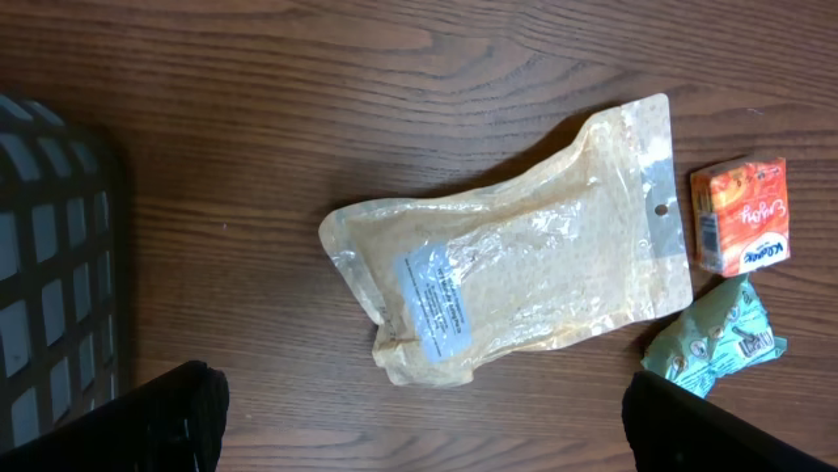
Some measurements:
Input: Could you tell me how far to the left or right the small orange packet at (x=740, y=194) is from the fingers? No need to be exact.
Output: 21 centimeters to the right.
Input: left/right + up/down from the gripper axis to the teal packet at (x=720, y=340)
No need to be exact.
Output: 21 centimeters to the right and 12 centimeters down.
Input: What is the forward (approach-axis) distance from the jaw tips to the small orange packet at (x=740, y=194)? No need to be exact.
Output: 19 centimeters.
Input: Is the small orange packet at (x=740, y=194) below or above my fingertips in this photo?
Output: Above.
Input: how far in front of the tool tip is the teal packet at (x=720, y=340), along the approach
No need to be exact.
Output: 17 centimeters.
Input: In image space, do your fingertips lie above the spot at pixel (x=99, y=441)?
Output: Yes.
